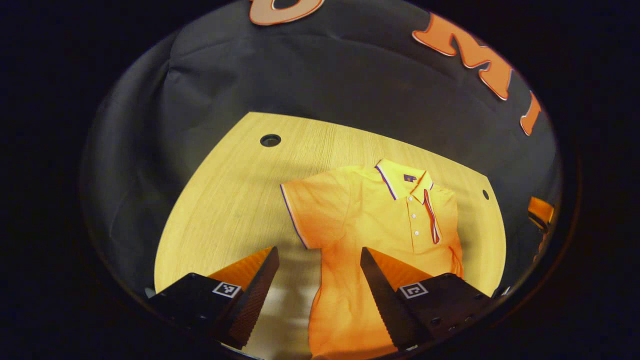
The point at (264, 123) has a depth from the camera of 439 millimeters.
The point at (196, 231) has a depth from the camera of 223 millimeters.
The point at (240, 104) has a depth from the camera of 424 millimeters.
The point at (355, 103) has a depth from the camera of 406 millimeters.
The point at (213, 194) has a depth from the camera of 276 millimeters.
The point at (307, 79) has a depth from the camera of 356 millimeters.
